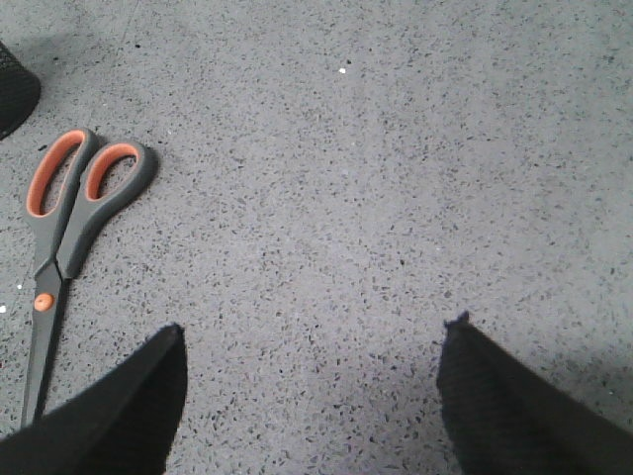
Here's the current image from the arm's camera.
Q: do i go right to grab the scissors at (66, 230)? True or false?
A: false
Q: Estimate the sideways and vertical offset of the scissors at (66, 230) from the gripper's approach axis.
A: 15 cm left / 3 cm down
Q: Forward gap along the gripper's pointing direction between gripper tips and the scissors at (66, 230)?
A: around 17 cm
